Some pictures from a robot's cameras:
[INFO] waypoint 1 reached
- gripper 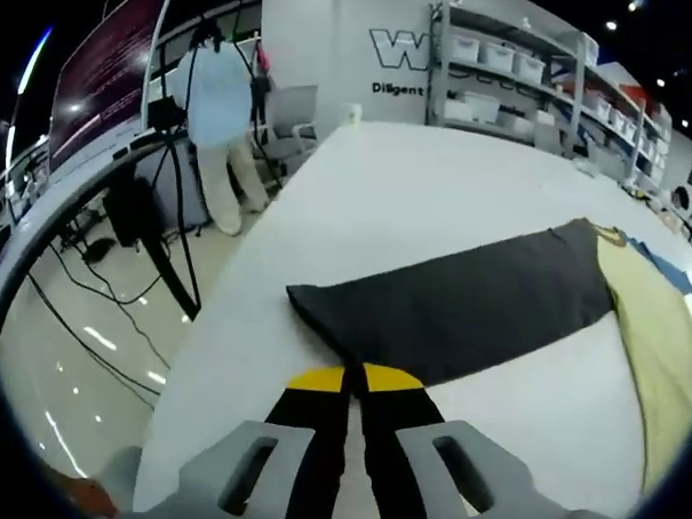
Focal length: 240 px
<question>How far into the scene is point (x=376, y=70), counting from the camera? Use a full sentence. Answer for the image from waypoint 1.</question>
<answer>Looking through the camera, point (x=376, y=70) is about 73.6 inches away.</answer>
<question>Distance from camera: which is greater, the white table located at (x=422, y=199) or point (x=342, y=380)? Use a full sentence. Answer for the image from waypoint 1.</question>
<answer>Of the white table located at (x=422, y=199) and point (x=342, y=380), the camera is farther from the white table located at (x=422, y=199).</answer>
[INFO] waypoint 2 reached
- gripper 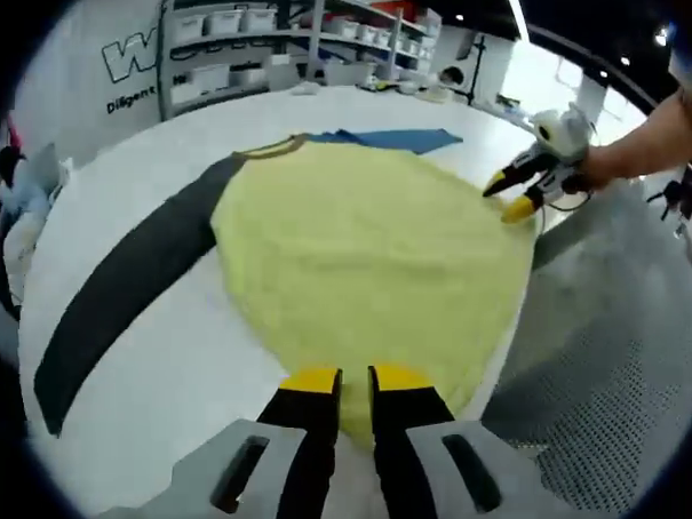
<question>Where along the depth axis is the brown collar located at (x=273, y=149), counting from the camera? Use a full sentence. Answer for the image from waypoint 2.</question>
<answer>The scene depth at the brown collar located at (x=273, y=149) is 14.5 inches.</answer>
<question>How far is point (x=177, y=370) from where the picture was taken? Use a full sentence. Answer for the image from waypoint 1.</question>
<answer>Point (x=177, y=370) appears at a camera distance of 5.1 inches.</answer>
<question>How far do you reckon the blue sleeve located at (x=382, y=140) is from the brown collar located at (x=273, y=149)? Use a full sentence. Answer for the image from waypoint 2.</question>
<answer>Between the blue sleeve located at (x=382, y=140) and the brown collar located at (x=273, y=149), the distance is 8.4 inches.</answer>
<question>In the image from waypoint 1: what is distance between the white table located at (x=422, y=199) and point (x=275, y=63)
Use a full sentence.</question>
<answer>The distance from the white table located at (x=422, y=199) to point (x=275, y=63) is 94.3 inches.</answer>
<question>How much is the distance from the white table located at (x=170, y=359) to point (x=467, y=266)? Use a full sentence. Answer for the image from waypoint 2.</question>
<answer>The distance of the white table located at (x=170, y=359) from point (x=467, y=266) is about 10.4 inches.</answer>
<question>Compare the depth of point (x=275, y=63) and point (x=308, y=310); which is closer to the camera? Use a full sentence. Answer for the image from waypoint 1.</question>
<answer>Looking at point (x=275, y=63) and point (x=308, y=310), what sits nearer the lens is point (x=308, y=310).</answer>
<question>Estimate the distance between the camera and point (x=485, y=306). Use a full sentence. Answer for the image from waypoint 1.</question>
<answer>The range from the camera to point (x=485, y=306) is 6.4 inches.</answer>
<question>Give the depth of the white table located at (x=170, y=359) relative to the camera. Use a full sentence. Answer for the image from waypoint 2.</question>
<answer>The depth of the white table located at (x=170, y=359) is 5.1 inches.</answer>
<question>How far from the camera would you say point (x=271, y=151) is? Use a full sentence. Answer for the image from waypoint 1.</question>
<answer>From the lens, point (x=271, y=151) is about 67.3 inches away.</answer>
